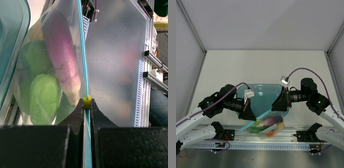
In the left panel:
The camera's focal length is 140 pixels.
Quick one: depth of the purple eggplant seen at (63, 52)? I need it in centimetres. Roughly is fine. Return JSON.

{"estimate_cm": 21}

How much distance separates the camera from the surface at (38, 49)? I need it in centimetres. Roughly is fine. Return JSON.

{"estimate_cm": 24}

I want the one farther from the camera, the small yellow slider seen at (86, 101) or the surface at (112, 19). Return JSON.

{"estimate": "surface at (112, 19)"}

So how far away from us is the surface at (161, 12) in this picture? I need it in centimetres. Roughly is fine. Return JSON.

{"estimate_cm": 120}

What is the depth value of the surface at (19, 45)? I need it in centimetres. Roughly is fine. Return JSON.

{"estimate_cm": 26}

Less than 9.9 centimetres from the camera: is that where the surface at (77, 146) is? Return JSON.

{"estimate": true}

